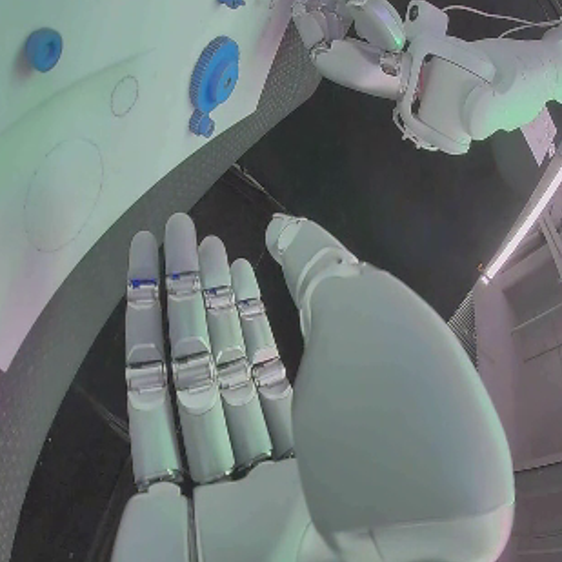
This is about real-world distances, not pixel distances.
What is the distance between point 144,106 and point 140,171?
0.050 metres

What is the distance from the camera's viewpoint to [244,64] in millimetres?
239

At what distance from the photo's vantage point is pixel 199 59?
17.2 centimetres

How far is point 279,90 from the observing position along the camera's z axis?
1.258 ft

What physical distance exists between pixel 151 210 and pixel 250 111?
0.606ft

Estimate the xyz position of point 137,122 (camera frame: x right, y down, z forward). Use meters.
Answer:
(-0.107, -0.093, 0.153)

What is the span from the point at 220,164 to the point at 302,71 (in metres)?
0.245

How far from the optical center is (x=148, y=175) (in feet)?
0.660

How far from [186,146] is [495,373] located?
227.0cm

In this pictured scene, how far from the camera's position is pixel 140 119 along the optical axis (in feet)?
0.509

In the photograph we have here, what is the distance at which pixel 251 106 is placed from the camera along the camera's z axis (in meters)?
0.328

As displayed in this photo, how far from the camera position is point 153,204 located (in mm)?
244

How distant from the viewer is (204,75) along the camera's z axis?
177 mm

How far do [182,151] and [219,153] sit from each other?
0.329 feet

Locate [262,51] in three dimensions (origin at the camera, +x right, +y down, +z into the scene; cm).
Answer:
(-3.0, -22.3, 25.4)

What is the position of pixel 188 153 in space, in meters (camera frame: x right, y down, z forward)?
(-0.102, -0.111, 0.248)

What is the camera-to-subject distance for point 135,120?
15.1cm

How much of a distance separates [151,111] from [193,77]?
0.045 m
